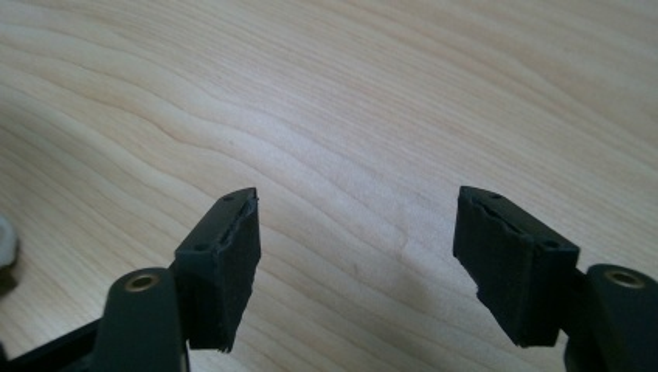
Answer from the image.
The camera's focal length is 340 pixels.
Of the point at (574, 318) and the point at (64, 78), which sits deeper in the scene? the point at (64, 78)
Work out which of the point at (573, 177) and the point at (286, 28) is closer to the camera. the point at (573, 177)
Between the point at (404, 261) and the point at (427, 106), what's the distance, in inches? 2.9 in
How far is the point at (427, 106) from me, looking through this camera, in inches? 6.1 in
